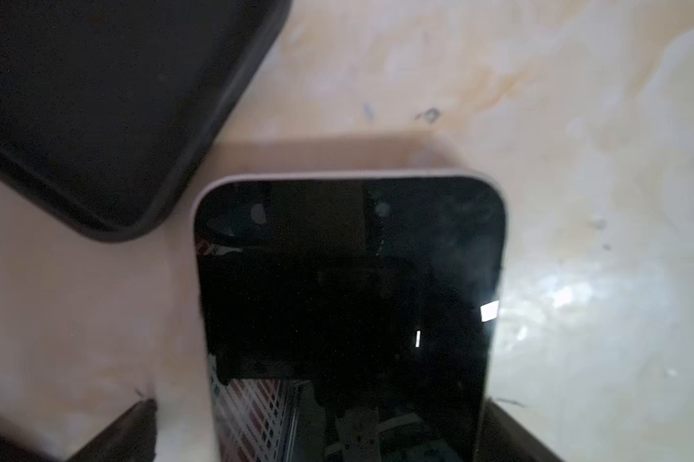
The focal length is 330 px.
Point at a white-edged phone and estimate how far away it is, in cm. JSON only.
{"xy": [348, 299], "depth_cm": 7.9}
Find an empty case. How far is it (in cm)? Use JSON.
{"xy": [55, 73], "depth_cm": 7.3}
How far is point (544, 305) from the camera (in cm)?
8.9
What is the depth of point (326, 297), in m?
0.079
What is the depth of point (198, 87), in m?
0.073
